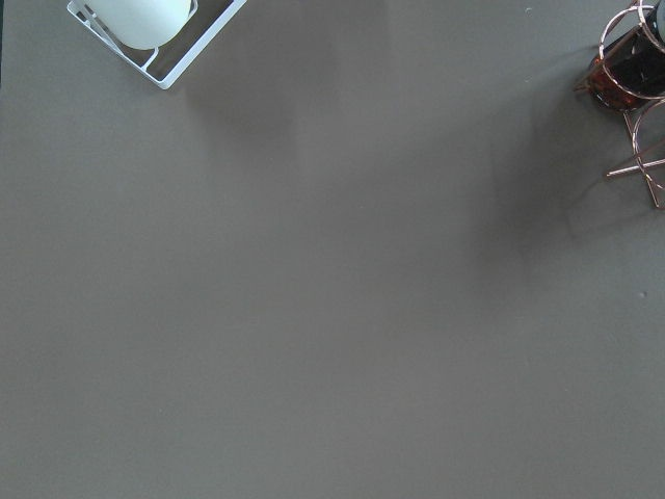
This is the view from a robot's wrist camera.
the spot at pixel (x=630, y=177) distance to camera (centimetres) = 45.1
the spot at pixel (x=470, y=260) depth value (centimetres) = 44.3
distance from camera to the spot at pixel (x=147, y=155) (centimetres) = 46.4
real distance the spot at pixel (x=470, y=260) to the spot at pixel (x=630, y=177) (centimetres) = 17.1
